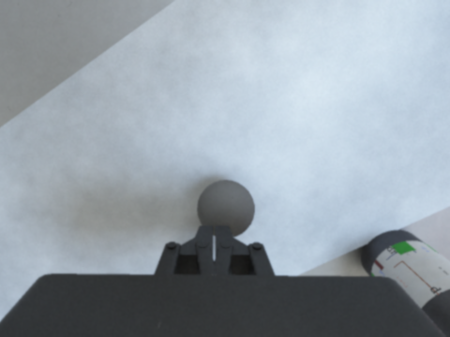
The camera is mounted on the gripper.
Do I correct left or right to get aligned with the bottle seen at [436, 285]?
right
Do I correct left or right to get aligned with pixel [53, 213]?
left
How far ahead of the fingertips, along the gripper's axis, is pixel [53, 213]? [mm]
48
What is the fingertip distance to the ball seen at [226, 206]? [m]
0.021
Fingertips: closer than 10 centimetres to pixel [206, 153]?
yes
